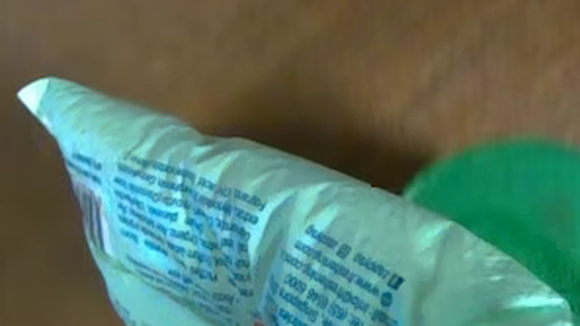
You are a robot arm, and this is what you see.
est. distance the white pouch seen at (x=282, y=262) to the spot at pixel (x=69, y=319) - 17.4 centimetres
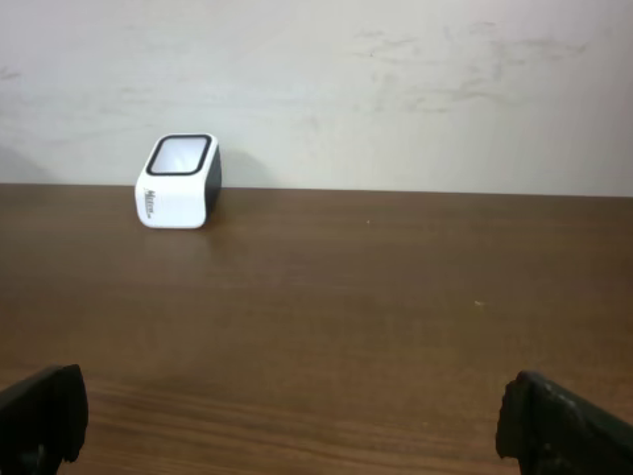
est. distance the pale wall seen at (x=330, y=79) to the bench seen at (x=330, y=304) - 31.1 centimetres
